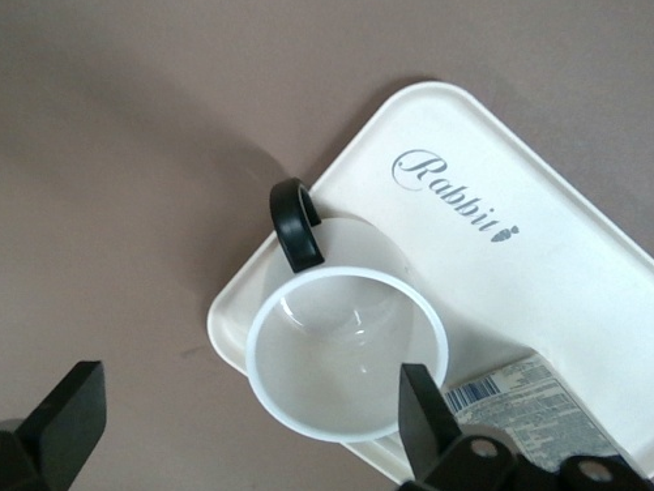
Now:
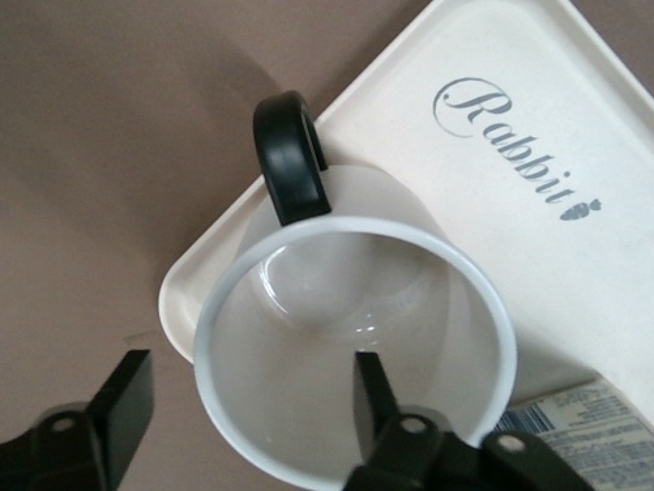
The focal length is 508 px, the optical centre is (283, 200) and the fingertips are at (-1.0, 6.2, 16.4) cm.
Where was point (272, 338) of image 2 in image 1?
[294, 344]
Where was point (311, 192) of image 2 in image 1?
[310, 250]
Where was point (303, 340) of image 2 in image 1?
[315, 343]
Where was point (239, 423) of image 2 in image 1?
[279, 403]
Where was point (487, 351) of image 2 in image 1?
[432, 348]
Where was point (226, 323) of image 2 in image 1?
[263, 340]
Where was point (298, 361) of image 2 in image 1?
[312, 359]
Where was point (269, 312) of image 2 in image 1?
[289, 327]
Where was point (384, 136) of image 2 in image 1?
[359, 194]
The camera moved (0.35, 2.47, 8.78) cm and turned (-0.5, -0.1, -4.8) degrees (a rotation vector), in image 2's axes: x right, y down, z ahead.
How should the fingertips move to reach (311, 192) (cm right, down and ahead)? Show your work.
In image 1: (310, 250)
Lens distortion: small
With the camera's turn undone = (310, 250) rotated by (0.5, 0.1, 4.8) degrees = (307, 248)
Parallax in y = 248 − 192 = 56 px
Pixels from centre = 248 − 200 = 48 px
Depth = (focal length × move down − pixels from centre × move ahead) ÷ parallax = (508 × 2.47 − 48 × 8.78) ÷ 56 = (1254.76 − 421.44) ÷ 56 = 833.32 ÷ 56 = 14.9 cm
Right of the camera = (x − centre x) × depth ÷ focal length = (311 − 283) × 14.9 ÷ 508 = 0.8 cm
Down from the camera = (y − centre y) × depth ÷ focal length = (192 − 200) × 14.9 ÷ 508 = -0.2 cm
From the fingertips = (right, down, depth) − fingertips = (0.8, -0.2, 14.9) − (-1.0, 6.2, 16.4) = (1.8, -6.4, -1.5) cm
Would the fingertips close on that exact spot? no
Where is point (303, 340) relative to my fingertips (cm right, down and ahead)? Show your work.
In image 1: (315, 343)
Lens distortion: small
With the camera's turn undone = (315, 343) rotated by (0.5, 0.1, 4.8) degrees = (304, 340)
Parallax in x = 304 − 303 = 1 px, too small to triangulate
Depth by eye ≈ 23.4 cm
Right of the camera = (x − centre x) × depth ÷ focal length = (303 − 283) × 23.4 ÷ 508 = 0.9 cm
Down from the camera = (y − centre y) × depth ÷ focal length = (340 − 200) × 23.4 ÷ 508 = 6.4 cm
From the fingertips = (right, down, depth) − fingertips = (0.9, 6.4, 23.4) − (-1.0, 6.2, 16.4) = (1.9, 0.2, 7.0) cm
Would the fingertips close on that exact spot? no
